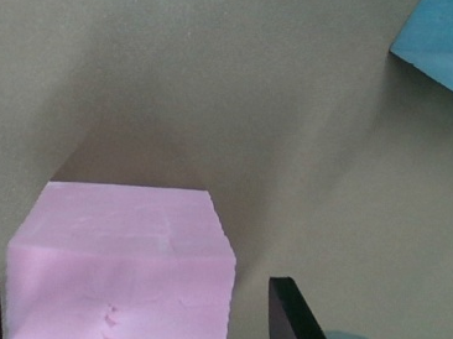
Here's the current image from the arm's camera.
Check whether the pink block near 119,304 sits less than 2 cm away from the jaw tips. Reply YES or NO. NO.
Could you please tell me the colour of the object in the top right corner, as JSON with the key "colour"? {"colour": "blue"}
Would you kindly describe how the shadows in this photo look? Soft and blurry-edged
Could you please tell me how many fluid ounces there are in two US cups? There are 16 US fluid ounces in two US cups.
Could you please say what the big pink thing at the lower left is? It is a pink block with slightly rough edges.
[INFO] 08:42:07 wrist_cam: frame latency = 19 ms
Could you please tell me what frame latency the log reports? The log reports a frame latency of 19 ms.
